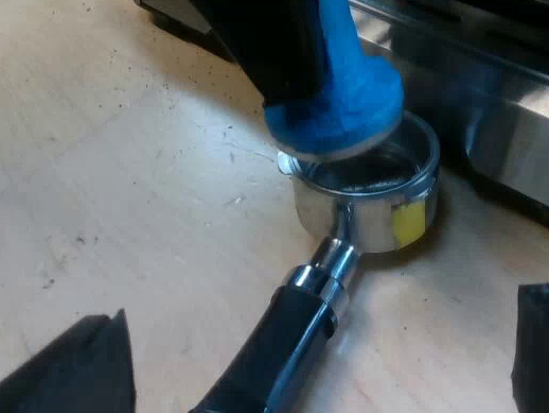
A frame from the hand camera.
Relative to the camera, the surface at [76, 162] sits at a depth of 32.4 cm.
Measured from the camera, the table at [118, 182] is 31.2 cm away.
From where the picture was taken, the surface at [197, 140] is about 32.6 cm away.
Of the surface at [528, 195] and the surface at [318, 107], the lower depth value goes to the surface at [318, 107].
The distance separating the surface at [197, 140] and the table at [118, 182] is roughly 4.4 cm.
Of the surface at [305, 340] and the surface at [86, 298], the one in front from the camera's view is the surface at [305, 340].
A string stretched from the surface at [528, 195] to the surface at [76, 162] would measure 21.0 cm.
